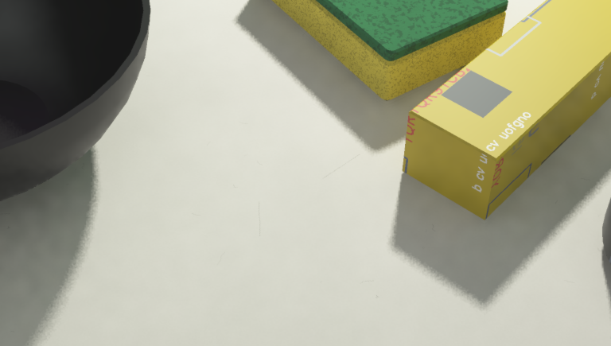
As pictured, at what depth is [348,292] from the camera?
393mm

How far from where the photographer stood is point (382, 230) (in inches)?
16.38

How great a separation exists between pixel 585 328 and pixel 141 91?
0.226 metres

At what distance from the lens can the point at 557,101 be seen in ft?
1.378

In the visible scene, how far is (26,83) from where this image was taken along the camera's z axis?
1.547 ft

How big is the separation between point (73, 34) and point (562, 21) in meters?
0.225

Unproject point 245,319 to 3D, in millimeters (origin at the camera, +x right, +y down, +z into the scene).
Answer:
(-23, 55, 384)

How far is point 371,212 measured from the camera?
0.423 m

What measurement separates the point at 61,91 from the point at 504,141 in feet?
0.663

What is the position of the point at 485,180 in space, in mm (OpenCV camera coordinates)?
(72, 3, 406)

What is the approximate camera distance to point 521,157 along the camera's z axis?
0.417m

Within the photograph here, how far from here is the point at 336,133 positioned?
0.457 m

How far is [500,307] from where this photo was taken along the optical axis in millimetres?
389

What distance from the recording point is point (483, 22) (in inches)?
18.82

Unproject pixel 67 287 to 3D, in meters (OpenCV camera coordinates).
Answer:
(-0.092, 0.044, 0.393)

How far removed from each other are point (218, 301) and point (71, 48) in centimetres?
15.6

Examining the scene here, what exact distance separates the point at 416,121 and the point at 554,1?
0.106 meters
